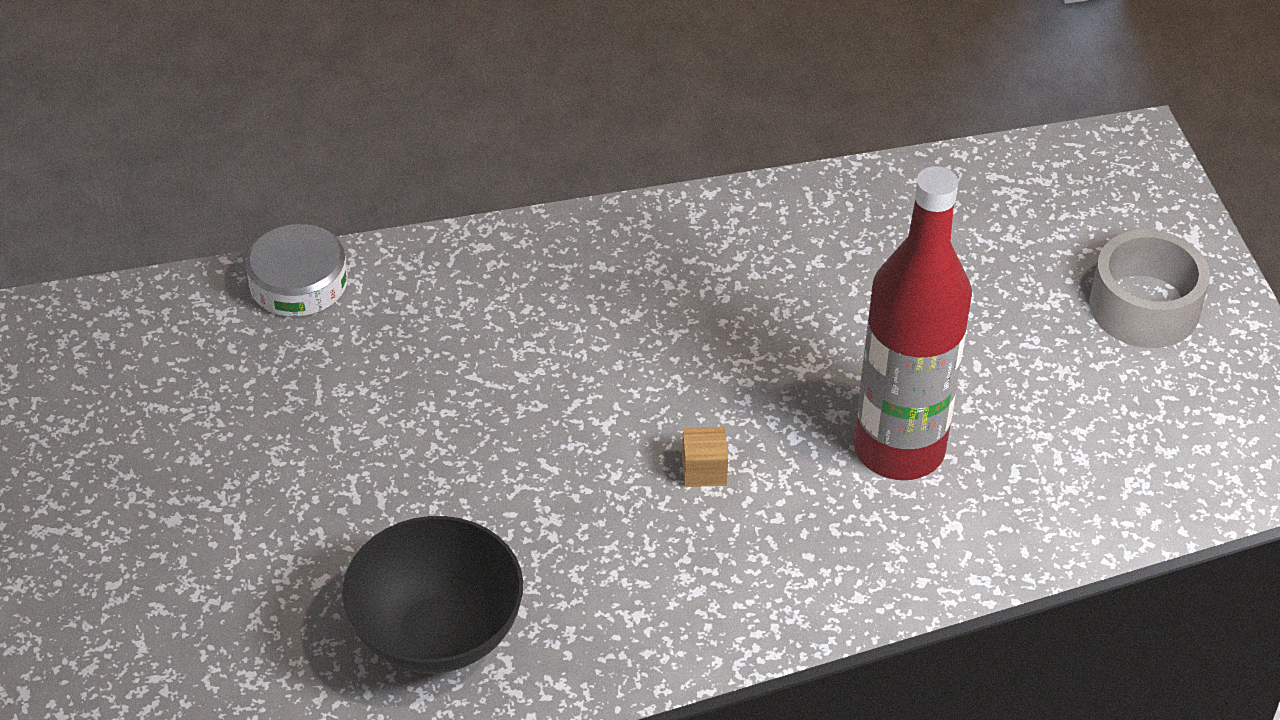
The camera depth at the can at (296, 270) is 2.03 m.
The camera's distance to the point at (356, 574) comes out to 1.80 m.
The range from the camera to the bottle at (914, 341) is 1.80 m.
The bowl at (433, 593) sits 1.84 m from the camera.
